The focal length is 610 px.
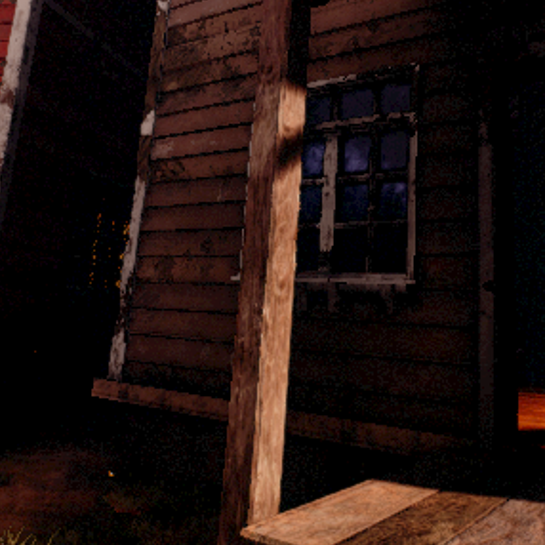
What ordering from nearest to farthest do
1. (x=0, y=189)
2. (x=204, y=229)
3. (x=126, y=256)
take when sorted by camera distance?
(x=204, y=229) → (x=126, y=256) → (x=0, y=189)

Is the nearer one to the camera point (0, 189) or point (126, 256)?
point (126, 256)

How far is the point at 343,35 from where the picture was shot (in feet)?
14.2

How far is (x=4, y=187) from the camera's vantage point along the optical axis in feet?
20.8

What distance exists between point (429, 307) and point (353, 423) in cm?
85

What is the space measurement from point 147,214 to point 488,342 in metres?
3.16

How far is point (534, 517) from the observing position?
7.37ft

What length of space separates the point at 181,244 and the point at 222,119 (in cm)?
109

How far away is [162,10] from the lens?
5572 millimetres

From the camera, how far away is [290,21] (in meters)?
2.28

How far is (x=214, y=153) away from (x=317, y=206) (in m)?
2.82

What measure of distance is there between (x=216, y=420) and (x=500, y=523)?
2939 mm

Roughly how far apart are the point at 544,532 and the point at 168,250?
3703 mm

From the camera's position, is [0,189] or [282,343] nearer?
[282,343]

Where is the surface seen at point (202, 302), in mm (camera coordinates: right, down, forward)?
(-531, 190, 4898)

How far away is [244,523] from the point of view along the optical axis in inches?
85.3

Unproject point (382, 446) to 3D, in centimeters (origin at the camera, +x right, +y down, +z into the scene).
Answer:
(66, 99, 379)

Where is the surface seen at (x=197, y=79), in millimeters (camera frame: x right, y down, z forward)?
(-662, -1728, 5216)

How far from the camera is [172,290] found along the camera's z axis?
512cm

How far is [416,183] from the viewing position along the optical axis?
3854mm

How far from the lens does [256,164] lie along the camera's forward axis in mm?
2291

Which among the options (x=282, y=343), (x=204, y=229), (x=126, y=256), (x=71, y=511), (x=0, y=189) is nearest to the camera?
(x=282, y=343)
